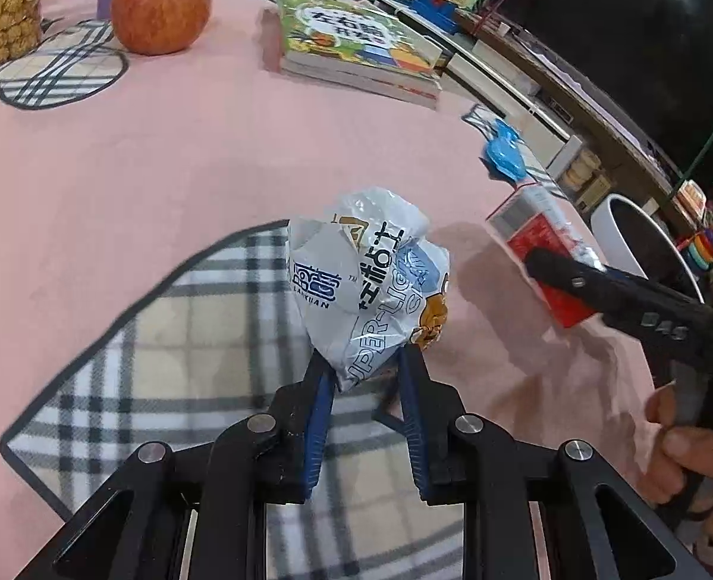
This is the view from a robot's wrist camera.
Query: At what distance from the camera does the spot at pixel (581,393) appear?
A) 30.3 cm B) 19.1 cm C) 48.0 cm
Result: B
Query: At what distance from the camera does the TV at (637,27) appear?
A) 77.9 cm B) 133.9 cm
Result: A
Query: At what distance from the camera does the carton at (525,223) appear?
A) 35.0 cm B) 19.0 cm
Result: B
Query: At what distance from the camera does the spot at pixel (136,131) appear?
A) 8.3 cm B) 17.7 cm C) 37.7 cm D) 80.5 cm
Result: B
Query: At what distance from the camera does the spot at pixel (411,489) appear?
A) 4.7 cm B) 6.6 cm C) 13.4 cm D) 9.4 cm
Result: C
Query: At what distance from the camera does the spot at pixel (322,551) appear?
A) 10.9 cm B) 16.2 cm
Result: A
